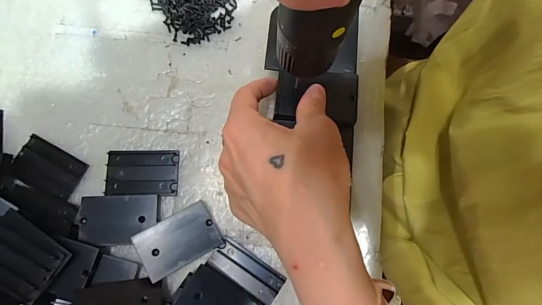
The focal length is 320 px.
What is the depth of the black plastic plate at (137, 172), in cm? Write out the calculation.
Edges: (106, 172), (178, 173)
Real span ≈ 5.6 cm
Span in pixels = √((178 - 106)² + (173 - 172)²) = 72 px
Distance = focal length × real span / span in pixels = 320 × 5.6 / 72 = 24.9 cm
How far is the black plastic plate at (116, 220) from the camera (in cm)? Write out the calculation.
Edges: (75, 222), (156, 219)
Real span ≈ 6.0 cm
Span in pixels = √((156 - 75)² + (222 - 219)²) = 81 px
Distance = focal length × real span / span in pixels = 320 × 6.0 / 81 = 23.7 cm
